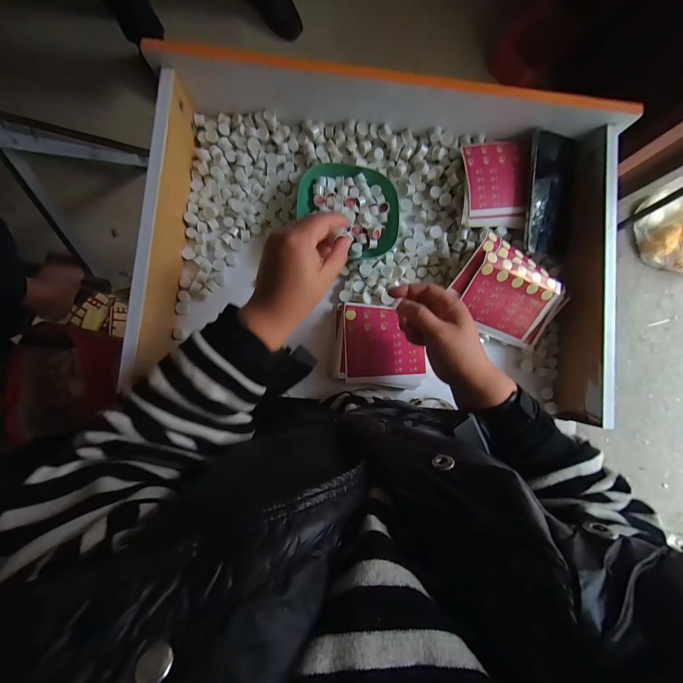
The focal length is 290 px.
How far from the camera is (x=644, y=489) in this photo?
1.057 m

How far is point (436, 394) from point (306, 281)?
0.874ft

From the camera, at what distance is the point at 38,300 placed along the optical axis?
72.2 cm

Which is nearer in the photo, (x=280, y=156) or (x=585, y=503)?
(x=585, y=503)

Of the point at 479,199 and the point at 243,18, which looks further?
the point at 243,18

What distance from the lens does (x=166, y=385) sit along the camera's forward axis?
0.247 m

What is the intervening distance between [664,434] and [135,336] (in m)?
1.615

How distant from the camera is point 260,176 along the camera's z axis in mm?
417

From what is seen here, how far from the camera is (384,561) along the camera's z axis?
0.146 metres

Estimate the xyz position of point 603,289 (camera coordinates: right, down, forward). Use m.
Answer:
(0.329, -0.066, 0.363)

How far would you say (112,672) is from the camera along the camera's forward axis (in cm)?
10.0

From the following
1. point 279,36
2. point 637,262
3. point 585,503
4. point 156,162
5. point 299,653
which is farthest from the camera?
point 637,262

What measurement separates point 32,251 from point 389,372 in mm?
1284

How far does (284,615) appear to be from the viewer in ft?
0.402

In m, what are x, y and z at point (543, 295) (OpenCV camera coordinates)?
(0.269, -0.061, 0.385)

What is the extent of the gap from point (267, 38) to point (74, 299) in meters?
1.008

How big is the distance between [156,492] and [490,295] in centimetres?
42.0

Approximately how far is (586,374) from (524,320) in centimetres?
10.1

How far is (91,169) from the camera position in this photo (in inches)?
27.59

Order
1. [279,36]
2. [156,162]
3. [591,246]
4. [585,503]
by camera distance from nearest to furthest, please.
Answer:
[585,503]
[156,162]
[591,246]
[279,36]

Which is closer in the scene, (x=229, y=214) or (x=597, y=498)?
(x=597, y=498)

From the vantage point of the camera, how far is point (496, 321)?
1.331 ft

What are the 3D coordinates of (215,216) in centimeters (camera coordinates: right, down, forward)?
(-17.8, -17.6, 40.6)
